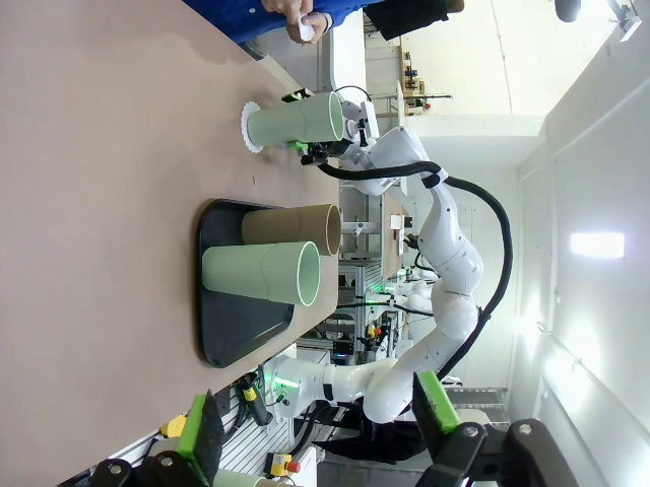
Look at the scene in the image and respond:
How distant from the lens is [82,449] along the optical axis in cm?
29.6

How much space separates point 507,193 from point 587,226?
1791 mm

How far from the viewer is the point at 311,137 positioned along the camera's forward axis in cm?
60.8

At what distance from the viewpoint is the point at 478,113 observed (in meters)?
3.719

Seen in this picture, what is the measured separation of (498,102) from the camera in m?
3.631

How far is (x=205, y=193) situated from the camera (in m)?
0.505

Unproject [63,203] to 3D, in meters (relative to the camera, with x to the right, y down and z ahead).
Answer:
(-0.245, -0.042, 0.283)

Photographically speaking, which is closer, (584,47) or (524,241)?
(584,47)

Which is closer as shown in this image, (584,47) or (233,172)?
(233,172)

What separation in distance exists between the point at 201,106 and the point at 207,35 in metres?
0.110

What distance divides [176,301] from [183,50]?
33.5cm

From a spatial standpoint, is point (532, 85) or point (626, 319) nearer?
point (626, 319)

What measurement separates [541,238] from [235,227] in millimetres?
4203

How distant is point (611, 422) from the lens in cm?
199.1

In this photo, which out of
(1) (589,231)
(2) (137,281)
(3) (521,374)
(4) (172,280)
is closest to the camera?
(2) (137,281)

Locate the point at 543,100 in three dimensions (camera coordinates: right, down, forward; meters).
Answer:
(2.477, -1.667, 3.406)

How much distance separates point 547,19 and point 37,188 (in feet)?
16.020

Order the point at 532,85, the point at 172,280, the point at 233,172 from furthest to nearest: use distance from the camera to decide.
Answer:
1. the point at 532,85
2. the point at 233,172
3. the point at 172,280

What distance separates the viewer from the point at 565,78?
127.41 inches

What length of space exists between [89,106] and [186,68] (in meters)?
0.168

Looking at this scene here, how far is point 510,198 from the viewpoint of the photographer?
4485 millimetres

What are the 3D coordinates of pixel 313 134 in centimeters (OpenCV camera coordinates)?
(-1.8, -19.2, 60.1)

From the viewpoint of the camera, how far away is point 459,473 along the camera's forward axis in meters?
0.079
